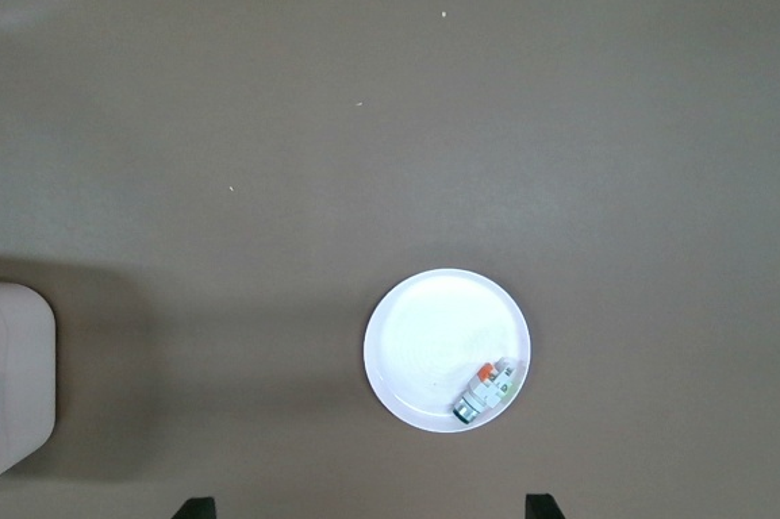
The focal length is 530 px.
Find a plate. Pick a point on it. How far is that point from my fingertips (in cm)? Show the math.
Where the fingertips would meet: at (371, 506), depth ≈ 16.4 cm
Plate: at (430, 341), depth ≈ 59.0 cm
Forward = object depth − fingertip depth = 59.0 − 16.4 = 42.6 cm
Right of the fingertips ≈ 3.9 cm
Down from the fingertips ≈ -3.1 cm
Total distance = √(forward² + right² + down²) = √(42.6² + 3.9² + (-3.1)²) = 42.9 cm
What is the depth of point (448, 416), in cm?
59.8
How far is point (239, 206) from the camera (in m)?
0.576
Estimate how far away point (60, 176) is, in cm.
57.3
